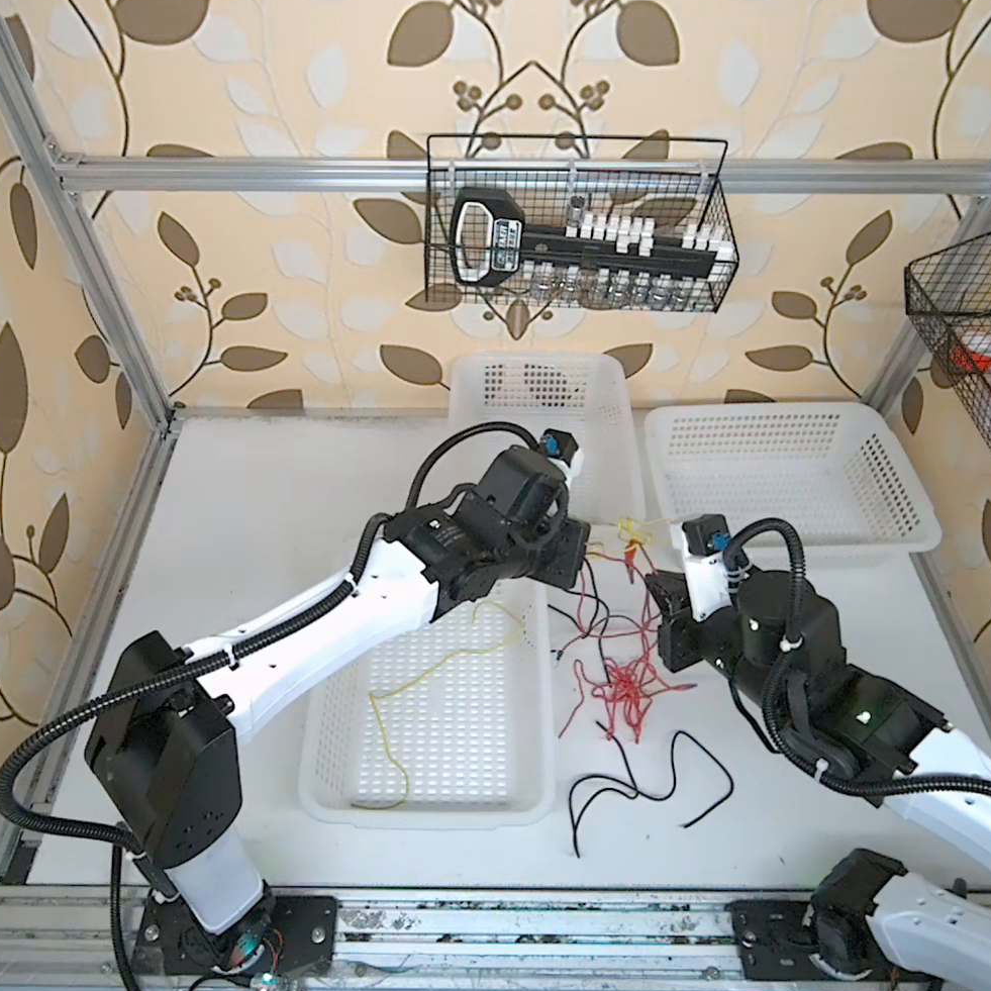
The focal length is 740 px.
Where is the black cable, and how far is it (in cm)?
(631, 782), 84.9 cm
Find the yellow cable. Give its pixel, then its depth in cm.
(502, 645), 94.9 cm
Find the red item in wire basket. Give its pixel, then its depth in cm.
(983, 363), 82.7 cm
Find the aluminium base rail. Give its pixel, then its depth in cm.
(620, 940), 76.3 cm
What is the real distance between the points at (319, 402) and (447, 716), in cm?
59.0
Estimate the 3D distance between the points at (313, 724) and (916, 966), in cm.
58.3
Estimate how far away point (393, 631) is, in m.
0.549
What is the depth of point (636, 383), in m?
1.208
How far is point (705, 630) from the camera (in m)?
0.666
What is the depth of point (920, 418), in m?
1.151
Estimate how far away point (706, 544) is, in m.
0.641
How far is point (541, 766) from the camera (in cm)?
77.4
